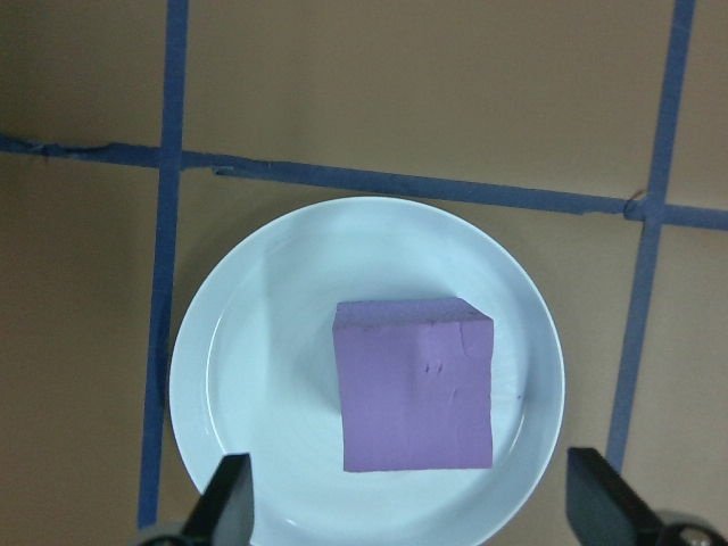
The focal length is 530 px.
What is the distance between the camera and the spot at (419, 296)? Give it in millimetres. 263 millimetres or so.
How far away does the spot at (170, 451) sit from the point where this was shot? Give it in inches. It's 10.8 inches away.
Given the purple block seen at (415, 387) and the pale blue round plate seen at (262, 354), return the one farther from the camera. The pale blue round plate, by depth.
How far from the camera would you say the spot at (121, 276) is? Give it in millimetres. 262 millimetres, roughly.
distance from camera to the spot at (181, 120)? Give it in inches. About 10.0 inches.
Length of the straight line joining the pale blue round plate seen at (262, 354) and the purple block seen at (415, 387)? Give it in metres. About 0.091 metres apart.
